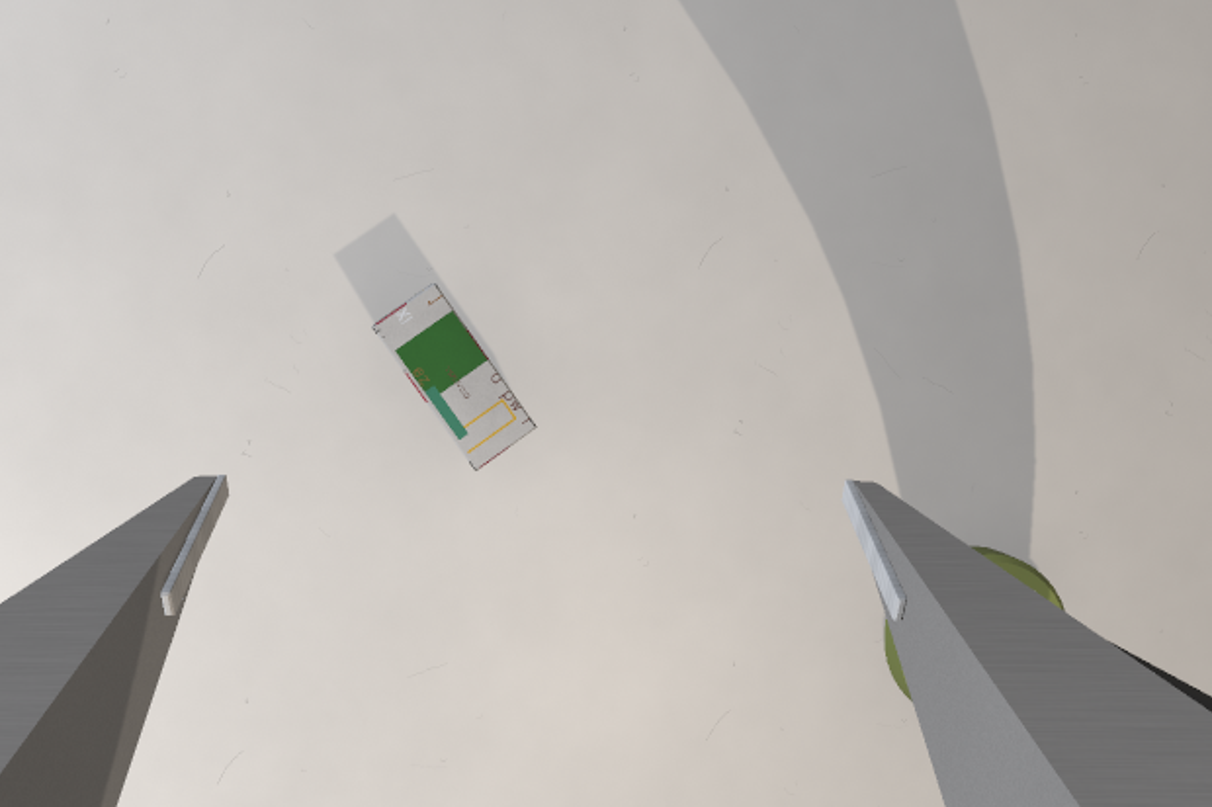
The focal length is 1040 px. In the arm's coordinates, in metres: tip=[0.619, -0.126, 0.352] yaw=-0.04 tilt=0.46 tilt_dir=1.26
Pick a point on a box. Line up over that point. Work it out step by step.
Box: at (454, 376)
Where the gripper would land: (453, 370)
Error right in the picture ≈ 0.000 m
Error up in the picture ≈ -0.003 m
Picture right, in the arm's axes = (cos(yaw), sin(yaw)) = (cos(-0.04), sin(-0.04)) = (0.999, -0.040)
Picture up, in the arm's axes = (-sin(yaw), cos(yaw)) = (0.040, 0.999)
Move = error right × picture right + error up × picture up = 0.000 × (0.999, -0.040) + (-0.003) × (0.040, 0.999) = (0.000, -0.003) m
Goal = tip + move = (0.619, -0.126) + (0.000, -0.003) = (0.619, -0.129) m
Distance to move = √(0.000² + (-0.003)²) = 0.003 m
Lined up before moving (within 0.02 m)? 0.003 < 0.02, so yes
